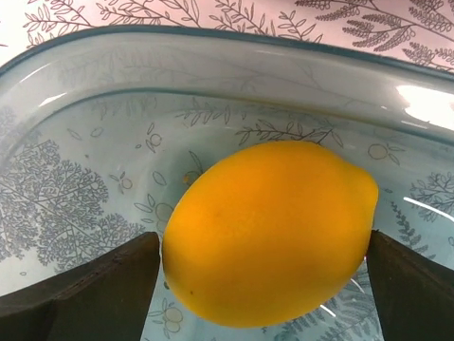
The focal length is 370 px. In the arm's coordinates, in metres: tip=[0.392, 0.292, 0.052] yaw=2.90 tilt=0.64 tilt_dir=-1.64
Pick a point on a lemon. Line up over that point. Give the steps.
Lemon: pixel (268, 234)
Where the gripper would land: (262, 241)
Gap right in the picture ≈ 0.006 m
Gap up in the picture ≈ 0.013 m
Picture right, in the arm's axes = (cos(yaw), sin(yaw)) = (cos(2.90), sin(2.90)) = (-0.971, 0.239)
Picture up, in the arm's axes = (-sin(yaw), cos(yaw)) = (-0.239, -0.971)
Move = gap right × picture right + gap up × picture up = 0.006 × (-0.971, 0.239) + 0.013 × (-0.239, -0.971) = (-0.009, -0.011) m
New position = tip + move = (0.392, 0.292) + (-0.009, -0.011) = (0.383, 0.281) m
Length of the move = √((-0.009)² + (-0.011)²) = 0.014 m
Lined up to begin with (within 0.02 m)? 0.014 < 0.02, so yes
